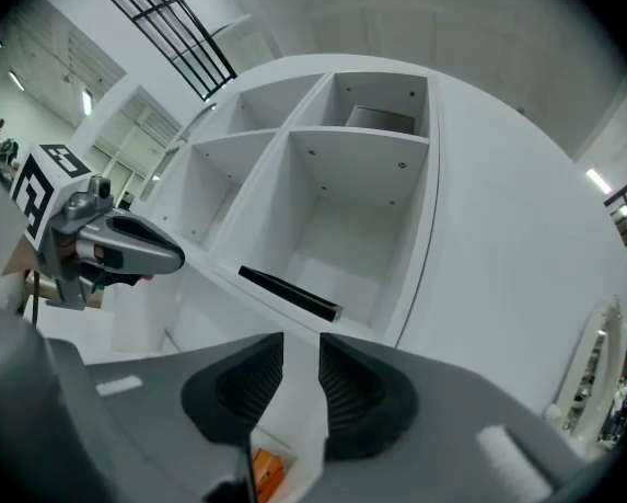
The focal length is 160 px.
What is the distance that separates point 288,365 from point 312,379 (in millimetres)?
75

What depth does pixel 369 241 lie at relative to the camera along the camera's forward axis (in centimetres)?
42.9

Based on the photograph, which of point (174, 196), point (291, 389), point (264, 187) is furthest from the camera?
point (174, 196)

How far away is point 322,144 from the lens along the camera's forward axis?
300mm

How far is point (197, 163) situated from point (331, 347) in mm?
696

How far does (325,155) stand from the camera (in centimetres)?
32.8

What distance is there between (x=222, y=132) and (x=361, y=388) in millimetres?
807

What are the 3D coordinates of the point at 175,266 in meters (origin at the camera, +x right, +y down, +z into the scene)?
(-0.139, 0.015, 0.136)

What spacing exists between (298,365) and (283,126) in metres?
0.580

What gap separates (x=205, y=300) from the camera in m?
0.529

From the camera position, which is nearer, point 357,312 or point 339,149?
point 339,149

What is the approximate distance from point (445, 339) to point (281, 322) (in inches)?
15.52

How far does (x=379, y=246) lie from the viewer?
419mm

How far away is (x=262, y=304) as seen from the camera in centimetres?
19.9

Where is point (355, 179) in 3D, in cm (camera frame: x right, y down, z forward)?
(9.8, -16.8, 36.6)

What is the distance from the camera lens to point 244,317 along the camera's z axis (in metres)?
0.470

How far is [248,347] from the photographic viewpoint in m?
0.076

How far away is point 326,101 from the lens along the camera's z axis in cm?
36.8

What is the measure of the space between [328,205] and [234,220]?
0.306 meters

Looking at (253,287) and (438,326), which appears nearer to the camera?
(253,287)

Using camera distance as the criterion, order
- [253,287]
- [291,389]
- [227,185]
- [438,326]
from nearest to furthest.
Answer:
1. [253,287]
2. [438,326]
3. [291,389]
4. [227,185]

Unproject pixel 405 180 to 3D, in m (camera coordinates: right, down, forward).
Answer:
(0.186, -0.143, 0.299)
